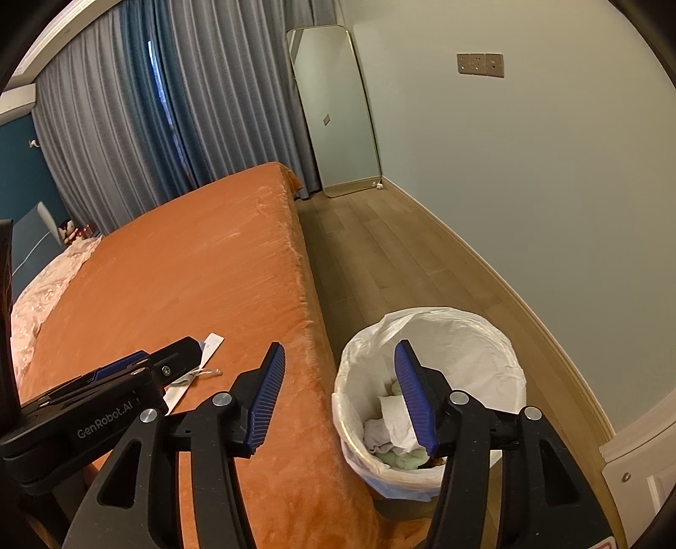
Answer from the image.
[request] For this image, determine the depth of the point at x=198, y=347. [cm]
[reply] Approx. 14.0 centimeters
[request] Now determine: the point at x=194, y=351 or the point at x=210, y=84, which is farther from the camera?
[reply] The point at x=210, y=84
[request] Which is farther from the spot the photo was taken from, the point at x=301, y=190 or the point at x=374, y=337?
[reply] The point at x=301, y=190
[request] Give me the range from the camera to the wood floor seen at x=402, y=262. [cm]
[reply] Approx. 126.9 centimeters
[request] Please tell me the depth of the point at x=433, y=131 as seen from the camera. [cm]
[reply] Approx. 109.0 centimeters
